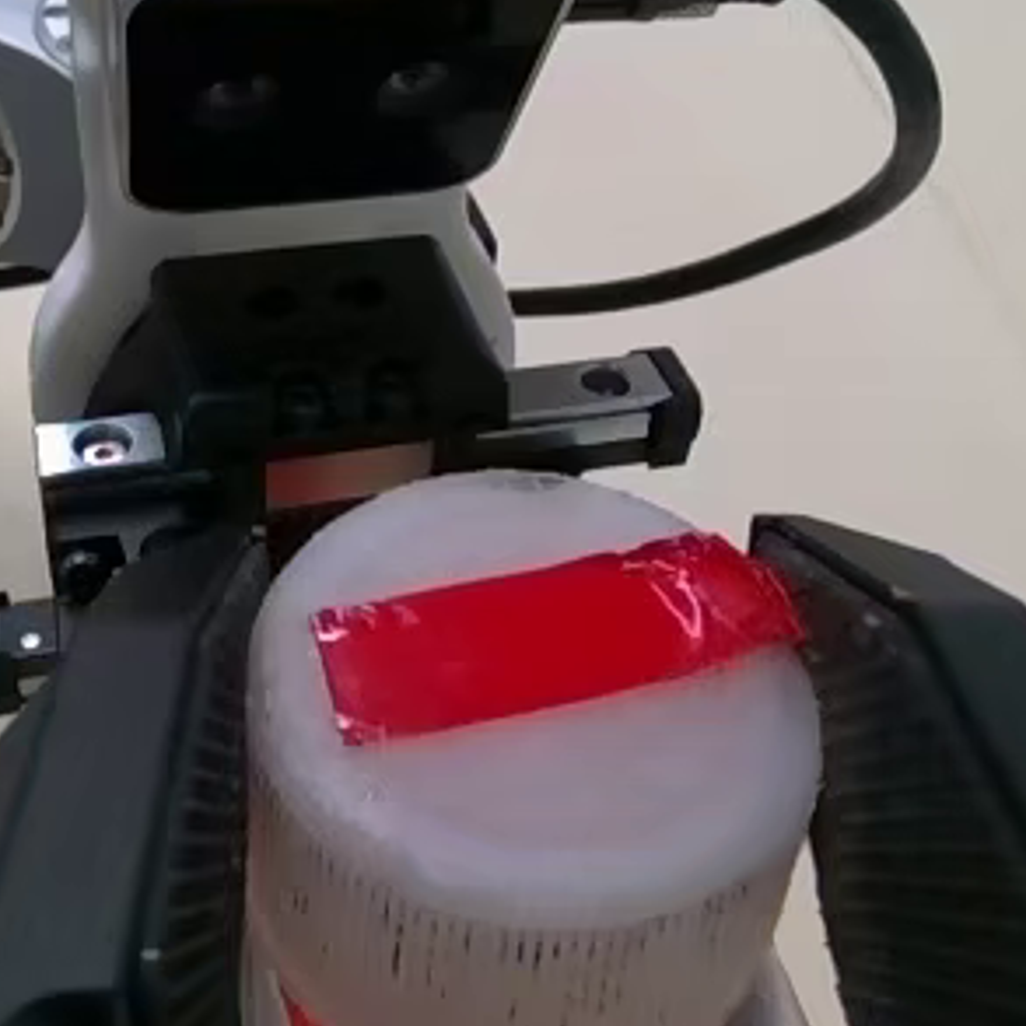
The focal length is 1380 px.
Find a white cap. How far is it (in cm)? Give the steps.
Position in the image: (520, 908)
Edge pixels: (257, 787), (814, 787)
Span in pixels = 814 - 257 = 557 px
Physical span: about 3.4 cm
Distance = focal length * physical span / span in pixels = 1380 * 3.4 / 557 = 8.4 cm
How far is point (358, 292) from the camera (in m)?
0.152
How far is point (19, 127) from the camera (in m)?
0.253
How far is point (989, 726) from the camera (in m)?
0.070
